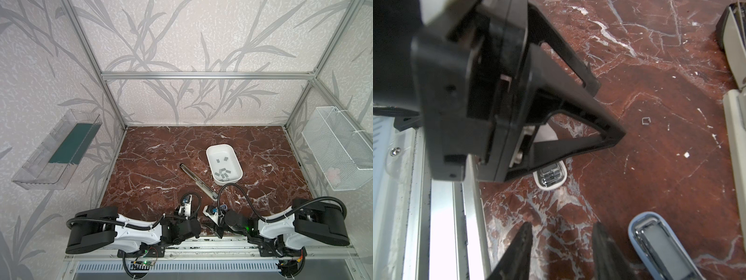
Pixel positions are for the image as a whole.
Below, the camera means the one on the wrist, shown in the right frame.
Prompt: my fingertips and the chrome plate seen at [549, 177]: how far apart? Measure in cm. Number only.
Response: 5.6

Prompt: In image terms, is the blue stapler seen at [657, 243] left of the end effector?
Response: No.

